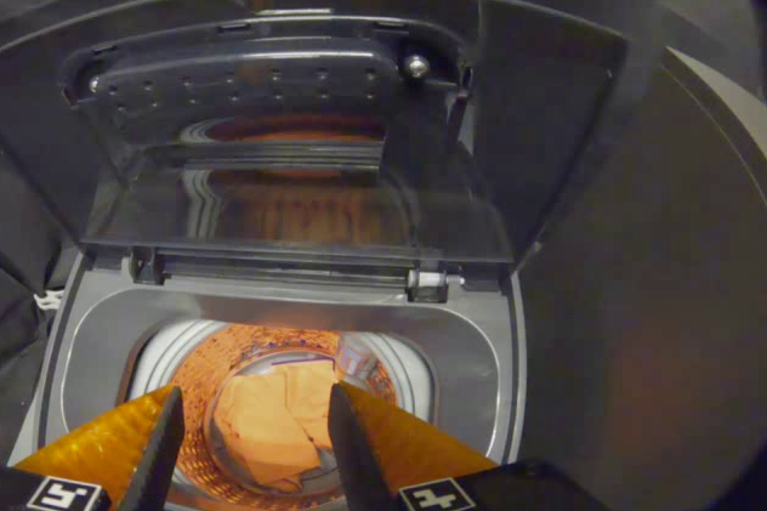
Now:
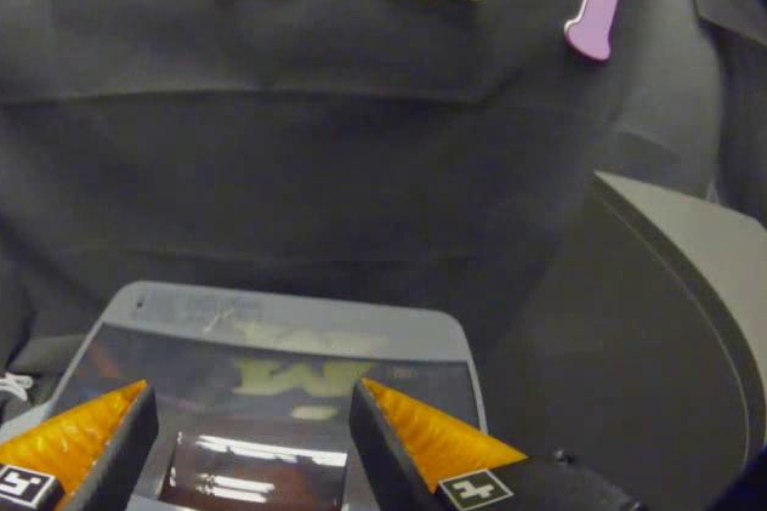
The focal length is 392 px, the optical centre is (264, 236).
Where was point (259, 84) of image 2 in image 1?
out of view
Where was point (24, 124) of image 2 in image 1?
out of view
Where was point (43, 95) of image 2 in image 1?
out of view
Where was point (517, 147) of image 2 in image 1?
[548, 9]
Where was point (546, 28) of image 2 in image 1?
out of view
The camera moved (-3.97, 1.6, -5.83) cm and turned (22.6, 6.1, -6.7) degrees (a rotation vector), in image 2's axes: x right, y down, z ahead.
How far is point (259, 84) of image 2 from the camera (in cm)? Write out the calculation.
Match in image 1: out of view, so can't triangulate
Depth: about 49.3 cm
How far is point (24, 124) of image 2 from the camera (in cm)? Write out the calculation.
Match in image 1: out of view, so can't triangulate
Depth: about 53.7 cm
